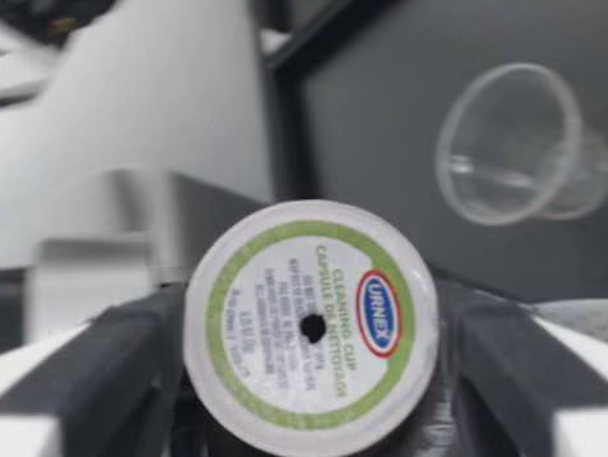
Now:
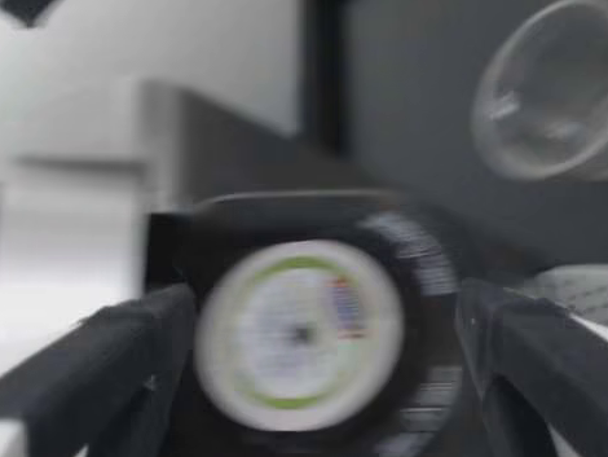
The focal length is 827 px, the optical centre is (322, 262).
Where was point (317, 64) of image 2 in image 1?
[284, 140]
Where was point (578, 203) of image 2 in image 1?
[537, 247]
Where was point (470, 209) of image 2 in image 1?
[439, 261]
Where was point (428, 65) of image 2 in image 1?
[388, 133]
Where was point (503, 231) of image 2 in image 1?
[471, 279]
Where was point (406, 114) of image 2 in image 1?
[372, 180]
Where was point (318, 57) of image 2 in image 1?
[285, 134]
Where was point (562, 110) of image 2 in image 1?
[512, 164]
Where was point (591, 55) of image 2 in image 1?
[533, 113]
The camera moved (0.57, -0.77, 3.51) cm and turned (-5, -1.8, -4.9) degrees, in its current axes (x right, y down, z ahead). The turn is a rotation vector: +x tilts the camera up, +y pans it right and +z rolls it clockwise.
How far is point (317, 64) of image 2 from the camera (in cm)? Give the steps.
Same point in image 1: (284, 140)
Lens distortion: small
Corrected for the turn = (284, 140) rotated by (5, 1.8, 4.9) degrees = (323, 64)
Shift in x = 323 - 317 = 6 px, too small to triangulate
Depth ≈ 67.6 cm
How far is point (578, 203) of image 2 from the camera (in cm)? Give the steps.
Same point in image 1: (537, 247)
Lens distortion: small
Corrected for the turn = (537, 247) rotated by (5, 1.8, 4.9) degrees = (570, 194)
Shift in y = 194 - 203 = -9 px, too small to triangulate
Depth ≈ 47.3 cm
